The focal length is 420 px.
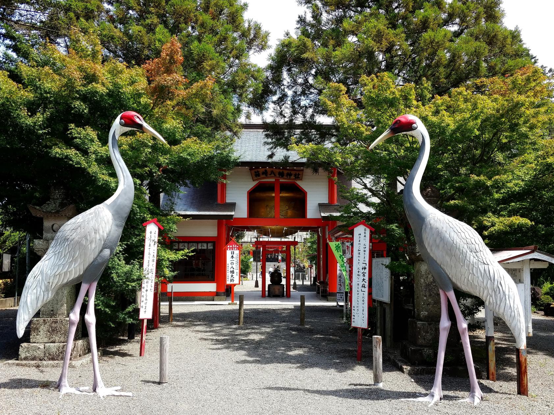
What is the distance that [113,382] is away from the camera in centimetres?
667

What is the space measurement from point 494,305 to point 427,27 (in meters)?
9.27

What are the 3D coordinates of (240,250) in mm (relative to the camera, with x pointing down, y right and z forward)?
(1875, -1581, 18035)

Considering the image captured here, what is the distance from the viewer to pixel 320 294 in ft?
67.9

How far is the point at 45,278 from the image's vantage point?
5935 millimetres

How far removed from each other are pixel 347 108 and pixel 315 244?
2351 cm

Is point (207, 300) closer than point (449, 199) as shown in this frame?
No

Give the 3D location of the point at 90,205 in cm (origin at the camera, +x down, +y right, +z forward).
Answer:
(-5, -388, 866)

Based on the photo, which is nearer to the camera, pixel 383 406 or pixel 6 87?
pixel 383 406

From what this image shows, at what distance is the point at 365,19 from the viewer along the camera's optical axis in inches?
483

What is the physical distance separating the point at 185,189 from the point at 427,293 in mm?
14812

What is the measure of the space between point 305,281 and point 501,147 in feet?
119

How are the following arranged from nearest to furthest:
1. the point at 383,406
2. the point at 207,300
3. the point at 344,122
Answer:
the point at 383,406 → the point at 344,122 → the point at 207,300

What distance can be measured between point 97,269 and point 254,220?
13.3 meters

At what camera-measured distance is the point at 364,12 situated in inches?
491

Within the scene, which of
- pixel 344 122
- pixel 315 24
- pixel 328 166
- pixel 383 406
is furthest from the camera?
pixel 315 24

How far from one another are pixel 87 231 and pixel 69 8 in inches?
382

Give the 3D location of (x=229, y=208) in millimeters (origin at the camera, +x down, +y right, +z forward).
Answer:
(69, -2156, 18952)

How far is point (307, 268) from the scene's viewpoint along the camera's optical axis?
48.9 meters

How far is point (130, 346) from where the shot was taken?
9567 millimetres

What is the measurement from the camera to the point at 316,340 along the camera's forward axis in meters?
10.3

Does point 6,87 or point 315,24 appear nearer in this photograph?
point 6,87

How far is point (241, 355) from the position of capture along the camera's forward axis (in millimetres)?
8728
